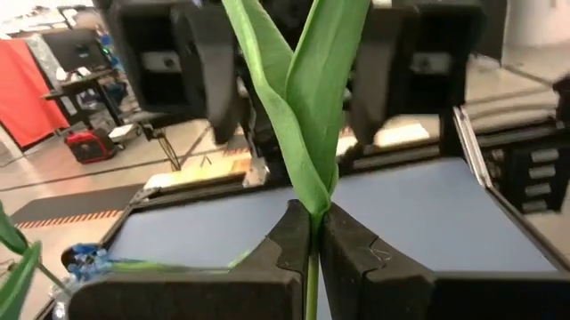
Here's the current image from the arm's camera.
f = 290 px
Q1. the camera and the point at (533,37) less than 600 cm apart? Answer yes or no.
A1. Yes.

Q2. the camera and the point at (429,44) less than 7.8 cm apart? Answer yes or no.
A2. No.

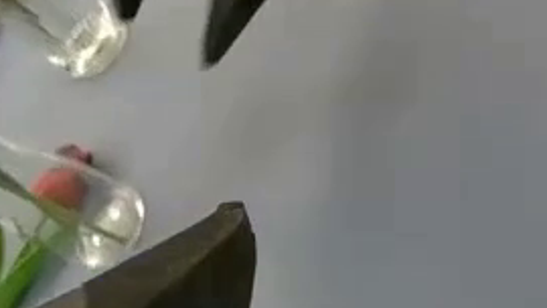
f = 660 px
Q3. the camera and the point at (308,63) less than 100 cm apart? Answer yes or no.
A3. Yes.

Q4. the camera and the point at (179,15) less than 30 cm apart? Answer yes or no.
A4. No.

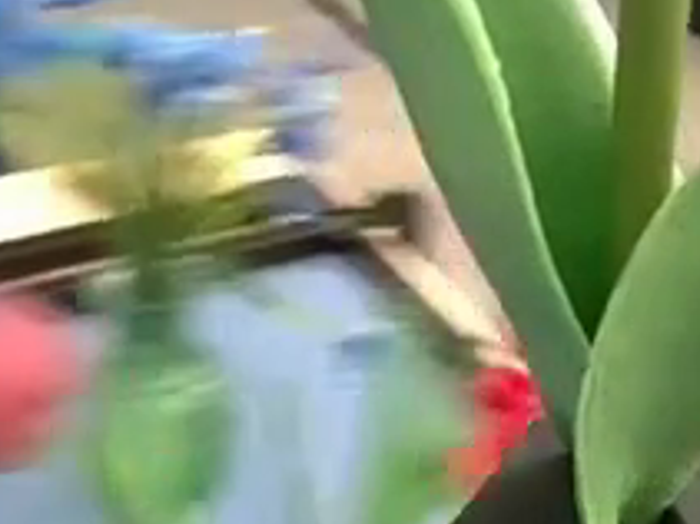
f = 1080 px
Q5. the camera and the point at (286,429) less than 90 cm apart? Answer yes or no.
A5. Yes.

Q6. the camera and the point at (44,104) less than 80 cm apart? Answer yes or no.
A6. Yes.

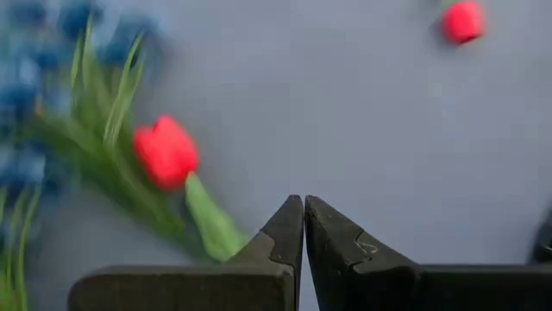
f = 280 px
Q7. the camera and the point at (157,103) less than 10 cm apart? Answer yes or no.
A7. No.

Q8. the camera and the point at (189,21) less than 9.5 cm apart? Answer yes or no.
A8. No.

